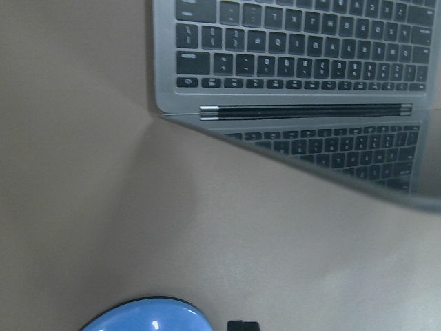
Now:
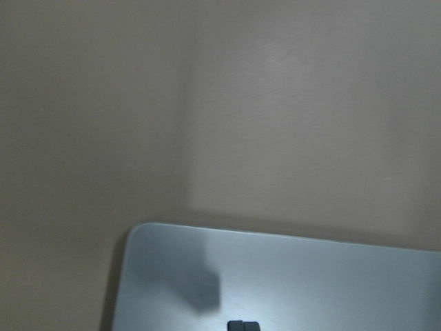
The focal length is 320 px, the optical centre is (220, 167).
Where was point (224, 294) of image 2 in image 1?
out of view
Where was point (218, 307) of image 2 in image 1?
out of view
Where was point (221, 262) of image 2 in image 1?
out of view
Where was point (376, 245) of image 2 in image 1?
out of view
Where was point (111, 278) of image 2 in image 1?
out of view
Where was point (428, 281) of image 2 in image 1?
out of view
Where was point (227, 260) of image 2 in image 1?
out of view
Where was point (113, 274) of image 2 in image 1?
out of view
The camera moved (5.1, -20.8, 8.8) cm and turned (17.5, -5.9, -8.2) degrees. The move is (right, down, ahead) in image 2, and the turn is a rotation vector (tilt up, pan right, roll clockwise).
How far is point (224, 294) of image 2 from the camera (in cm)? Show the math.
In image 1: out of view, so can't triangulate
Estimated depth ≈ 18.3 cm
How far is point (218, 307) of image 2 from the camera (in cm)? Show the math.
In image 1: out of view, so can't triangulate
Estimated depth ≈ 18.2 cm
